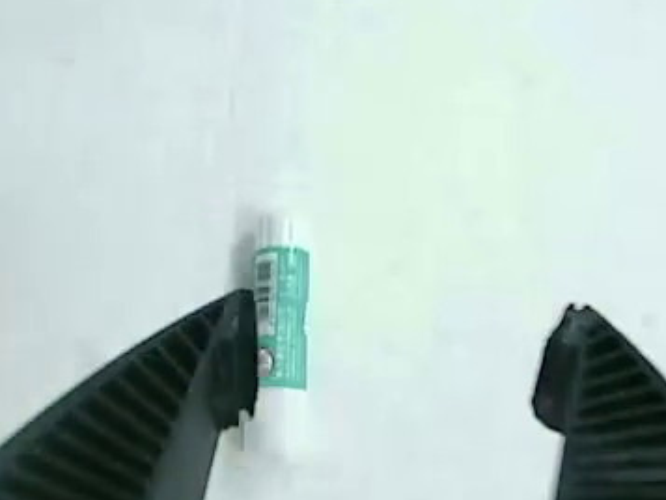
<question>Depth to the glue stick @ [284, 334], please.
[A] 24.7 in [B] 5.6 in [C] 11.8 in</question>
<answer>C</answer>
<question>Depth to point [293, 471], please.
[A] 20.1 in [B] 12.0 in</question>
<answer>B</answer>
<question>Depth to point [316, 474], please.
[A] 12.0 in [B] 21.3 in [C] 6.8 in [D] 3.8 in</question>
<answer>A</answer>
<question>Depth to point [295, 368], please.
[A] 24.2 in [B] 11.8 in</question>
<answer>B</answer>
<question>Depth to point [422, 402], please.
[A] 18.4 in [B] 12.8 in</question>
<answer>B</answer>
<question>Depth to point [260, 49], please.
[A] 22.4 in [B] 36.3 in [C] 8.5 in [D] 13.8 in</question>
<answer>D</answer>
